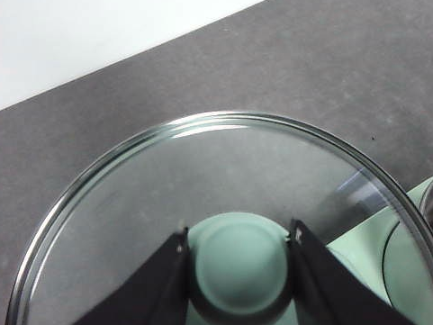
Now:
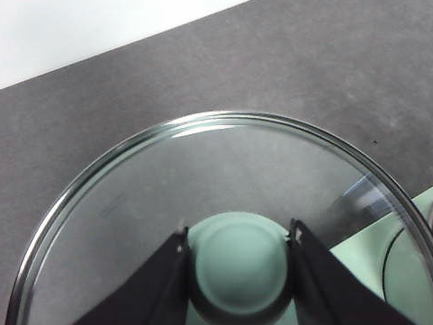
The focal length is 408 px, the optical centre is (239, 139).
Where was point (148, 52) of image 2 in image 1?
[151, 63]
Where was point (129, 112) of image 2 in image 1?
[135, 121]
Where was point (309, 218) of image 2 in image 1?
[311, 215]
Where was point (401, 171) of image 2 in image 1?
[399, 165]
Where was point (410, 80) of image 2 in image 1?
[406, 77]
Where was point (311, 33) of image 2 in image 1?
[307, 37]
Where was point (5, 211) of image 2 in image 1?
[22, 219]
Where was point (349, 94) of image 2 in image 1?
[346, 94]
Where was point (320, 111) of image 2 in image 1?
[318, 111]
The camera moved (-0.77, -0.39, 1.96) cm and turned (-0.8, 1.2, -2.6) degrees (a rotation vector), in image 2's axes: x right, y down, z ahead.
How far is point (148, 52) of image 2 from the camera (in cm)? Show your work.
In image 1: (151, 63)
Lens distortion: small
Corrected for the turn = (151, 63) rotated by (0.8, -1.2, 2.6) degrees = (145, 53)
Disparity in x = 145 - 148 = -3 px, too small to triangulate
Estimated depth: about 55.3 cm
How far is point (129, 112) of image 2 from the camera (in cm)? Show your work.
In image 1: (135, 121)
Lens distortion: small
Corrected for the turn = (135, 121) rotated by (0.8, -1.2, 2.6) degrees = (127, 110)
Disparity in x = 127 - 129 = -2 px, too small to triangulate
Estimated depth: about 49.8 cm
